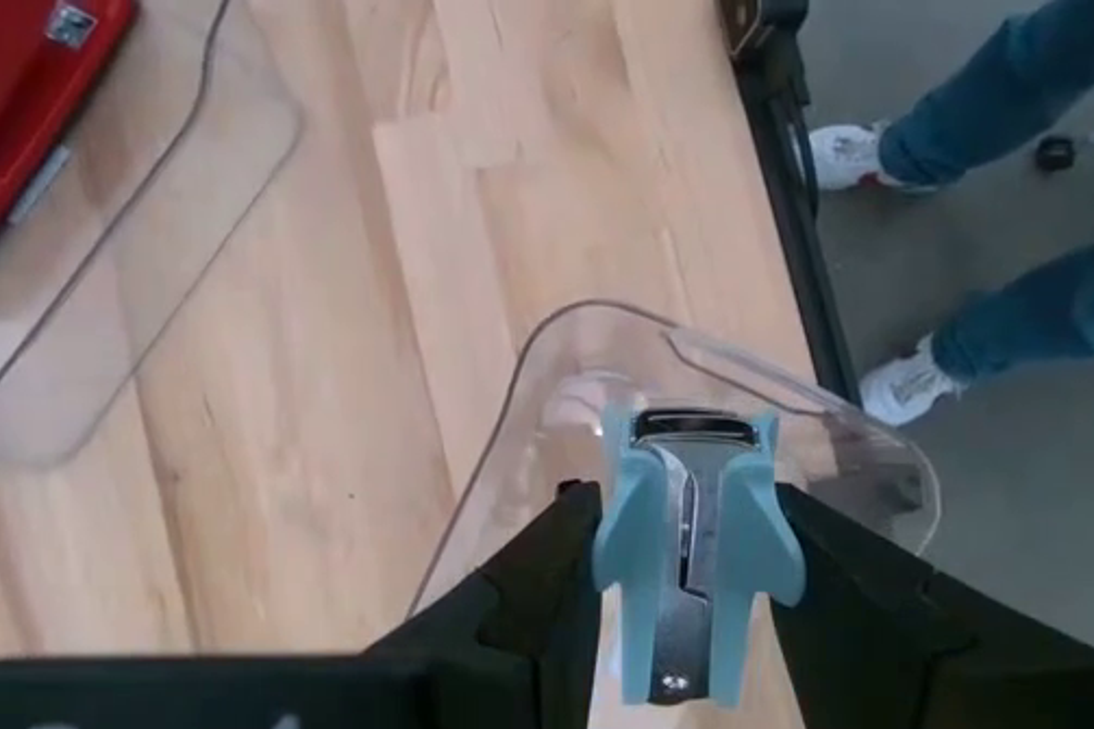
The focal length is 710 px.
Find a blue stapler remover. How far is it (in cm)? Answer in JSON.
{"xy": [697, 547], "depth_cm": 10.5}
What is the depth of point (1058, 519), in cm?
124.1
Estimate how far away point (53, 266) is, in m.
0.345
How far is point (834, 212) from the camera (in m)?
1.231
